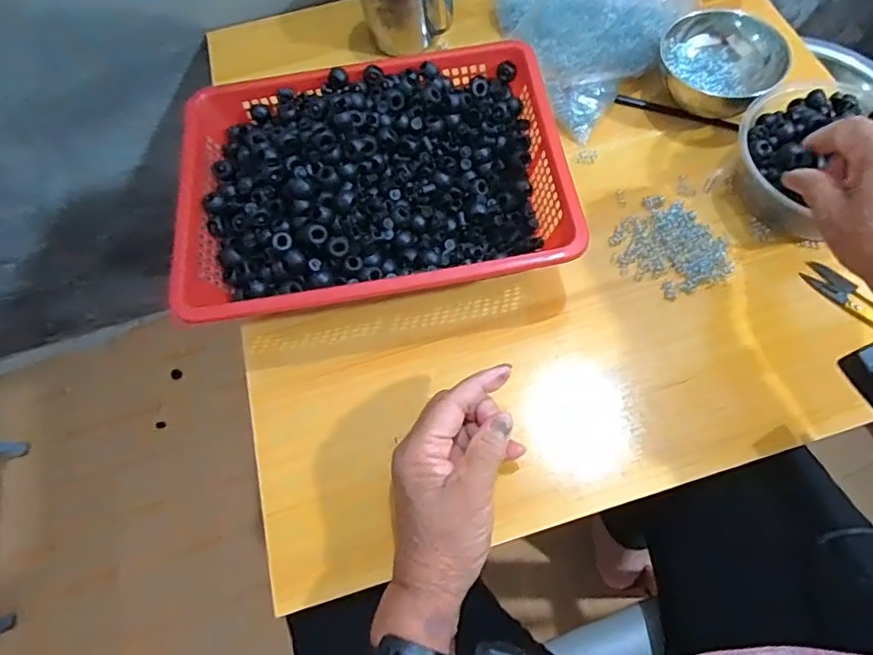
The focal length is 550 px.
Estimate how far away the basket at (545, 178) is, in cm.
45.8
